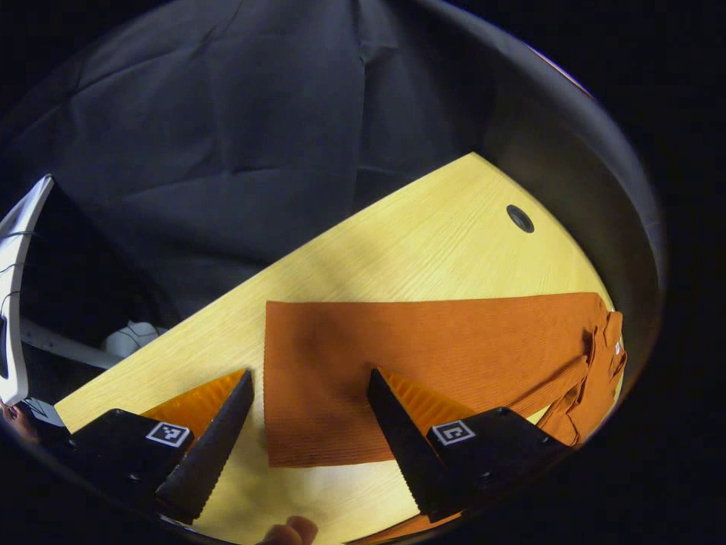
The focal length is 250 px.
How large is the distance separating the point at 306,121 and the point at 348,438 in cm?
49.0

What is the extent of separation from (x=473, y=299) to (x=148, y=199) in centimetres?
58.1

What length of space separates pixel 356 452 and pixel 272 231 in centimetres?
53.5

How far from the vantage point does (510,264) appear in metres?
0.24

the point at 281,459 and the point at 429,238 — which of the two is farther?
the point at 429,238

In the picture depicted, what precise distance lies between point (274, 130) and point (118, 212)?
40.4cm

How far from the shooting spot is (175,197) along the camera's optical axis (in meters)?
0.36

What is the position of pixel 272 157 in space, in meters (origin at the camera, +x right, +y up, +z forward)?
(-0.161, 0.253, 0.392)

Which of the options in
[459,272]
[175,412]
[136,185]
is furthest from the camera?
[136,185]

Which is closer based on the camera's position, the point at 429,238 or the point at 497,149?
the point at 429,238

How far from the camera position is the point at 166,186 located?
332 millimetres

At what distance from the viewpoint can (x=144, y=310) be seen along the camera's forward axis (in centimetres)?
63.2

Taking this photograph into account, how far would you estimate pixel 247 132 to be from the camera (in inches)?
12.79

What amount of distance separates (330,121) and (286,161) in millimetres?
127

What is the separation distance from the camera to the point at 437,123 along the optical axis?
1.301ft

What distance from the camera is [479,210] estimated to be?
0.29 m

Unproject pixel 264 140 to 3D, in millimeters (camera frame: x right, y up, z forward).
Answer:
(-165, 277, 353)

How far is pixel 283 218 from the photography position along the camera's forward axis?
523mm

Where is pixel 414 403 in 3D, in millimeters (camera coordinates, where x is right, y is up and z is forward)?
(29, -71, 100)

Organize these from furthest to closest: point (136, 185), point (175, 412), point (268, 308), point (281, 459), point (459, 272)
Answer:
1. point (136, 185)
2. point (459, 272)
3. point (268, 308)
4. point (281, 459)
5. point (175, 412)

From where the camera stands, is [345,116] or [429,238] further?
[345,116]

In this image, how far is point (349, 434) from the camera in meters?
0.11

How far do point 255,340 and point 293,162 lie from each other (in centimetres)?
41.4
